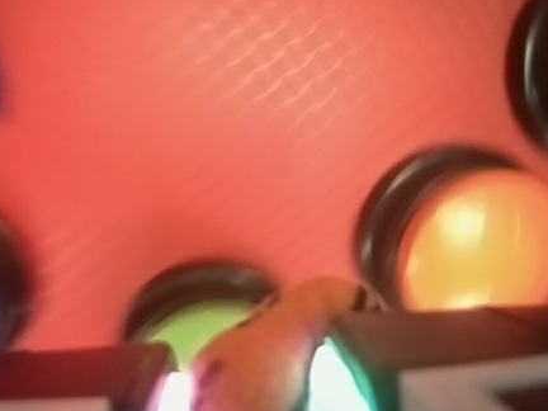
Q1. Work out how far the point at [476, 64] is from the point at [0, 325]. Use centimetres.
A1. Straight line: 21.6 centimetres.

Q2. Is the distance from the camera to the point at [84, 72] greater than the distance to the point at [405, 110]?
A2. Nope.

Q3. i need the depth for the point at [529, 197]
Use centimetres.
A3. The point at [529, 197] sits about 15.3 centimetres away.

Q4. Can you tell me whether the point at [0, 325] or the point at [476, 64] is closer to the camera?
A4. The point at [0, 325] is in front.

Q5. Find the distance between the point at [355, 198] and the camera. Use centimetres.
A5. It's about 18.0 centimetres away.

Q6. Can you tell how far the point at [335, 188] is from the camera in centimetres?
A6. It's roughly 17.8 centimetres from the lens.

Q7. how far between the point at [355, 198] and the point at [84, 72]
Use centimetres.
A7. My estimate is 11.7 centimetres.

